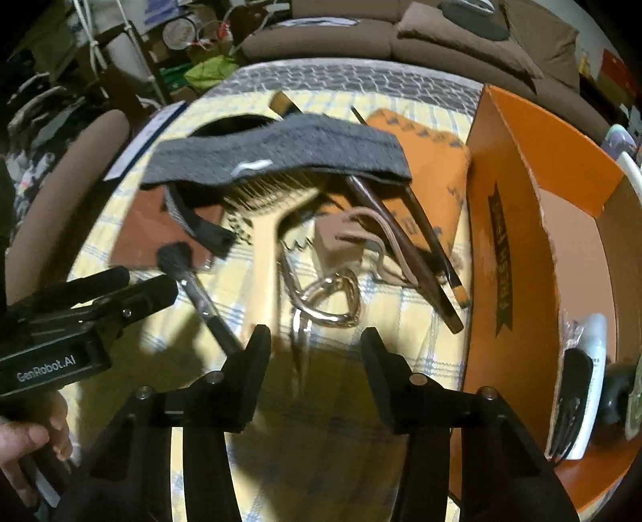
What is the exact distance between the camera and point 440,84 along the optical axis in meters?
0.310

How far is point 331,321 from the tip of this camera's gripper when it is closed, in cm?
2.3

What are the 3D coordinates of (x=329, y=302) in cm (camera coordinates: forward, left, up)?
(16.1, -0.9, -2.4)

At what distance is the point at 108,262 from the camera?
194mm

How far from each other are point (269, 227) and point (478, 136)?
0.191 m

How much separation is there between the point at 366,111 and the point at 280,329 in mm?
270

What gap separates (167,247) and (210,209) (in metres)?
0.053

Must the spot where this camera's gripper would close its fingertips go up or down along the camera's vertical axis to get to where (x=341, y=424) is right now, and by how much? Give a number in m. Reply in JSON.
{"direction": "down", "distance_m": 0.058}

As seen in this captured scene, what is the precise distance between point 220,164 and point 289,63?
40.7 centimetres

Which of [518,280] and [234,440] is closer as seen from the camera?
[518,280]

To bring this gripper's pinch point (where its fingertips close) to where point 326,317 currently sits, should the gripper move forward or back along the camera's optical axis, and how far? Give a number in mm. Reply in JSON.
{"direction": "forward", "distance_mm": 20}

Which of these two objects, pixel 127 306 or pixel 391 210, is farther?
pixel 391 210

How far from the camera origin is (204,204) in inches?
7.88

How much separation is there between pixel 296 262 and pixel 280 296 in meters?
0.028

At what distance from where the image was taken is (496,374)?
0.090 metres

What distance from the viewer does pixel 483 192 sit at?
147mm

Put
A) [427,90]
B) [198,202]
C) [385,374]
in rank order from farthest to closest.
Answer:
[427,90]
[198,202]
[385,374]

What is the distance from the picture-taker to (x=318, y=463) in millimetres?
115

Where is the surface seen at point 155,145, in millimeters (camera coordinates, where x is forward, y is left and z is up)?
(296, 253, 191)

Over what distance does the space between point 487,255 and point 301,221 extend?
0.453 ft

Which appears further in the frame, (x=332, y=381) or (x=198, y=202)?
(x=198, y=202)

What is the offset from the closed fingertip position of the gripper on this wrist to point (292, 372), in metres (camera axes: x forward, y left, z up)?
(0.014, 0.015, -0.029)

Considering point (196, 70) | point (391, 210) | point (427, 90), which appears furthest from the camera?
point (196, 70)

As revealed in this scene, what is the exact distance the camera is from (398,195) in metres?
0.160

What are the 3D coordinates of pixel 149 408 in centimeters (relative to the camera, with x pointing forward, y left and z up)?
(5.3, 5.0, -4.3)

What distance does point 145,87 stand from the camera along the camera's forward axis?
30.29 inches

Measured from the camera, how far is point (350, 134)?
15.4cm
